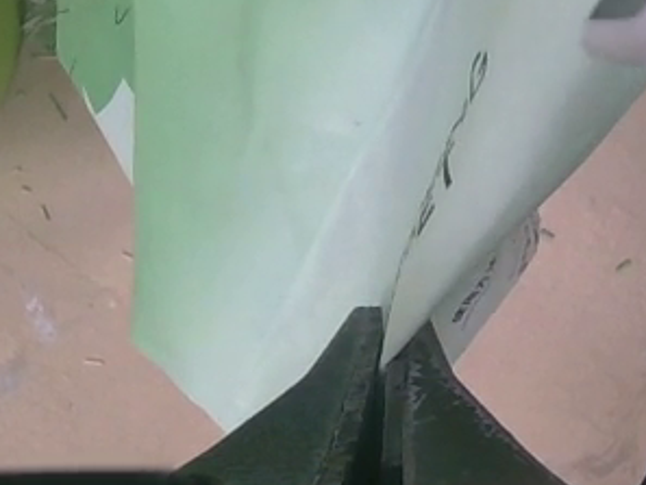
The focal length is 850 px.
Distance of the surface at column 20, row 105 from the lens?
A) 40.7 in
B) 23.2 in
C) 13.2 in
C
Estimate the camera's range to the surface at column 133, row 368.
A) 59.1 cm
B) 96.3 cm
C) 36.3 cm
C
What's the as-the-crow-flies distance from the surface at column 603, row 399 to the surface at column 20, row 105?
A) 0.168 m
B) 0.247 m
B
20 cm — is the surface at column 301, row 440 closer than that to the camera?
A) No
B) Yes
B
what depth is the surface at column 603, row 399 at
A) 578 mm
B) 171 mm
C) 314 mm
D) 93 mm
C
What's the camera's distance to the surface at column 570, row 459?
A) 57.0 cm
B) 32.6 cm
B
